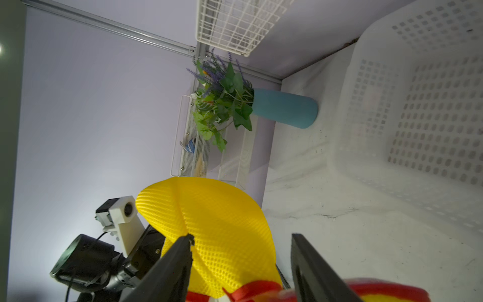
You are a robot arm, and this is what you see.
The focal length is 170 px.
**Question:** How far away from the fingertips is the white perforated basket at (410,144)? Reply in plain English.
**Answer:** I'd put it at 374 mm.

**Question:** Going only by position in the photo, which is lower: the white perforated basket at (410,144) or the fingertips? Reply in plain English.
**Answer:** The fingertips are lower in the photo.

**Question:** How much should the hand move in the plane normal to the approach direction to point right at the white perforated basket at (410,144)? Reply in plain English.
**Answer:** Move 305 mm to the right and 42 mm down.

